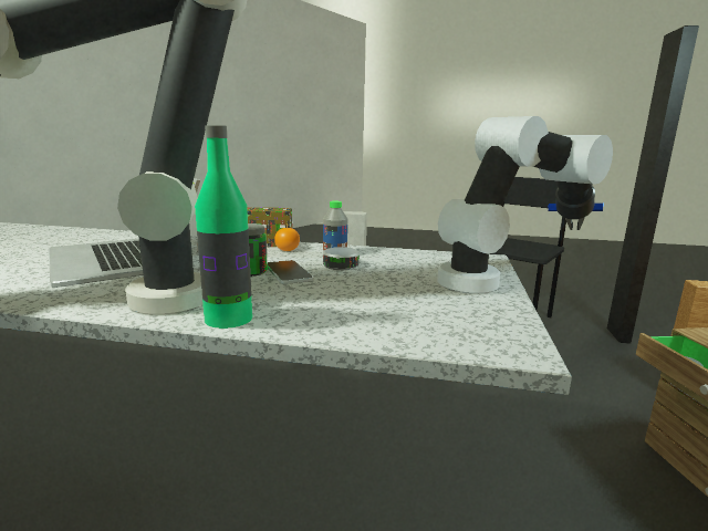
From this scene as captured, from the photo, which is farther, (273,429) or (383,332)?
(273,429)

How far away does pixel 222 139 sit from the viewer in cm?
62.7

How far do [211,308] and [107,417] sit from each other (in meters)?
1.367

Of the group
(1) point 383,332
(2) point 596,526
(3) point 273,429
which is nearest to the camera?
(1) point 383,332

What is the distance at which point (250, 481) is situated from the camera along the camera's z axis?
1.394 metres

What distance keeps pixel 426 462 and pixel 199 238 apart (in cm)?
120.2

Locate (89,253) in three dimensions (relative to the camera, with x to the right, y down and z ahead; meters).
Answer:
(-0.630, -0.028, 1.038)

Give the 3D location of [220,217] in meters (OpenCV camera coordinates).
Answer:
(-0.192, -0.069, 0.630)

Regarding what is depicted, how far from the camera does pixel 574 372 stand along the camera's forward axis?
209.9cm

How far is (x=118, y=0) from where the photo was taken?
0.633m

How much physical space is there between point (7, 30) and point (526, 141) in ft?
2.783

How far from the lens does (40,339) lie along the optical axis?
7.645 feet

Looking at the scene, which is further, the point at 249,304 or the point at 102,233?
the point at 102,233

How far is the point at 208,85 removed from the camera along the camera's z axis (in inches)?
26.95

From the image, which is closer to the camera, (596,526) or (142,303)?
(142,303)

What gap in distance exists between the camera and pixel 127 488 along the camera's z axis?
1.358m

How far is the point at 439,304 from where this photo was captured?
793mm

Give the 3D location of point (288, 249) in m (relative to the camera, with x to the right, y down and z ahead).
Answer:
(-0.170, -0.041, 1.126)

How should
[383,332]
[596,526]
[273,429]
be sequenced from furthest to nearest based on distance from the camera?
[273,429], [596,526], [383,332]

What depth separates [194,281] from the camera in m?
0.784

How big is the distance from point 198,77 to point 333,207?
46.4 centimetres

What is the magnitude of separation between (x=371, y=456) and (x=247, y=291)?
1.061 meters

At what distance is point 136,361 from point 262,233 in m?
1.565
